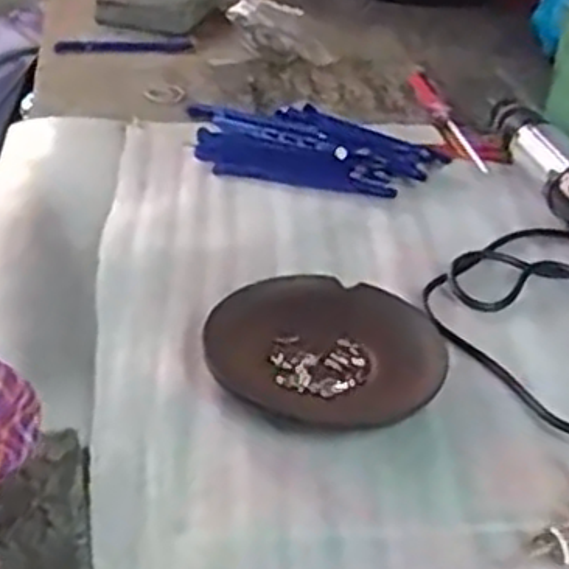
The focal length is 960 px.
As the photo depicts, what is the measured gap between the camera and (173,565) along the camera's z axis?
0.363 metres

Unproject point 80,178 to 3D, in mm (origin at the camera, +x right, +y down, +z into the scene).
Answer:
(-131, -68, 602)

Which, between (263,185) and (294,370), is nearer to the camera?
(294,370)

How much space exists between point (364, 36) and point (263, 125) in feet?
0.860

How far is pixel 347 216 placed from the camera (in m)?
0.602

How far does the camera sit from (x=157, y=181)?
601mm

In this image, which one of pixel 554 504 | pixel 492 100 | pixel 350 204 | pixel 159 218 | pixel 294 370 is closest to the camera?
pixel 554 504

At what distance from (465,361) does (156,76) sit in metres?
0.404

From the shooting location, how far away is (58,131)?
2.197ft

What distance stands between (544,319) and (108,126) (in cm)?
33.3

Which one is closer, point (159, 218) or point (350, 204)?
point (159, 218)

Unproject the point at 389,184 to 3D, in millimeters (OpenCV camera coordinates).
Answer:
(68, -66, 629)

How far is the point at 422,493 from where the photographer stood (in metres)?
0.413

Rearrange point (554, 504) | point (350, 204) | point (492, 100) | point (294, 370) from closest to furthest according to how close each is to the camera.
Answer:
point (554, 504)
point (294, 370)
point (350, 204)
point (492, 100)

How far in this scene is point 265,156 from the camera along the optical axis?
0.658m

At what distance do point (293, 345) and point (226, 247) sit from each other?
8.7cm

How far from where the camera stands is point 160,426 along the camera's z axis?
422 millimetres

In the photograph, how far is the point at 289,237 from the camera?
1.844ft

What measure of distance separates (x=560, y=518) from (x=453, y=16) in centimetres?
66.9

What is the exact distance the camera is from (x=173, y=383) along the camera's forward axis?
0.442 meters

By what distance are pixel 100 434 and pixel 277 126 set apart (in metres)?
0.333

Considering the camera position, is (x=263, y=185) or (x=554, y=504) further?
(x=263, y=185)

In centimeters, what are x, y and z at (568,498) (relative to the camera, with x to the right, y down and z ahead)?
(11.9, 9.0, 41.5)
